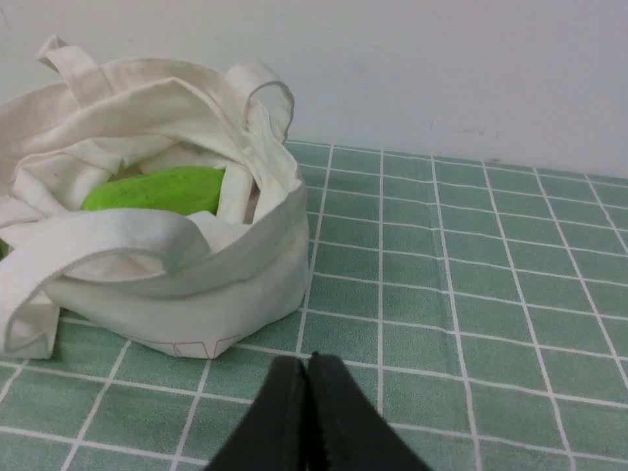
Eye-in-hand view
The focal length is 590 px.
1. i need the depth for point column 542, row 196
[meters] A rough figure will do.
0.59 m or so.
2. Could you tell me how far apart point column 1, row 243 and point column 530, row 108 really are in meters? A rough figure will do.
It's about 0.49 m.
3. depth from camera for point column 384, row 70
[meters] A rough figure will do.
Approximately 0.58 m.
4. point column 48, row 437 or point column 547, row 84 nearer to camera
Going with point column 48, row 437.
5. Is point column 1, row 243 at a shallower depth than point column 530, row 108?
yep
